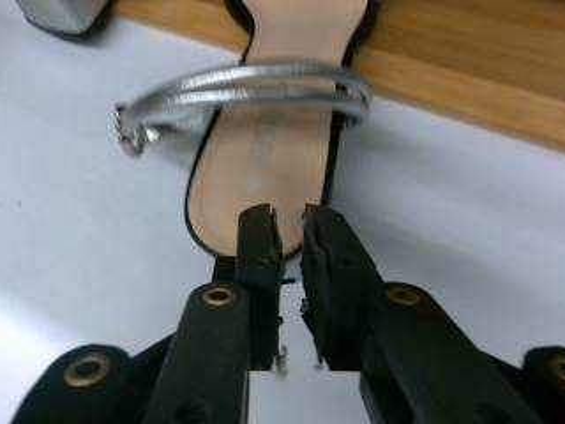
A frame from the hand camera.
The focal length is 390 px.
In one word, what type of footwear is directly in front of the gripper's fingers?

Sandal

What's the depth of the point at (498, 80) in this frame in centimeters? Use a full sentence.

The point at (498, 80) is at a depth of 19.7 centimeters.

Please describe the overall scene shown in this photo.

A sandal with a tan insole and shiny silver straps lies on a pale surface, with a strip of light brown wood behind it. The two dark fingers of a gripper extend from the bottom of the view towards the end of the sandal. Part of a grey object is visible in the upper left corner.

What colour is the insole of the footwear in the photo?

Tan or light beige

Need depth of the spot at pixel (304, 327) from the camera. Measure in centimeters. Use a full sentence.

From where the picture was taken, the spot at pixel (304, 327) is about 17.4 centimeters away.

